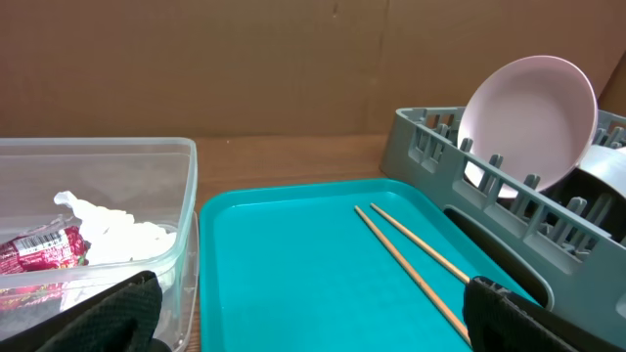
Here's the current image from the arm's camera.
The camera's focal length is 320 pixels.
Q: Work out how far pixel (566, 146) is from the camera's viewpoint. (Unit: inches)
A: 14.1in
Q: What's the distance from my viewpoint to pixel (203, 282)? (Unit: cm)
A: 28.8cm
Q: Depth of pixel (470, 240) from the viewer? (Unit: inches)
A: 14.6in
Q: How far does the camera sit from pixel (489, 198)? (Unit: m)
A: 0.356m
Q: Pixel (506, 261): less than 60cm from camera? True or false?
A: True
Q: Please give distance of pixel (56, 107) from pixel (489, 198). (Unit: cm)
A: 64.8cm
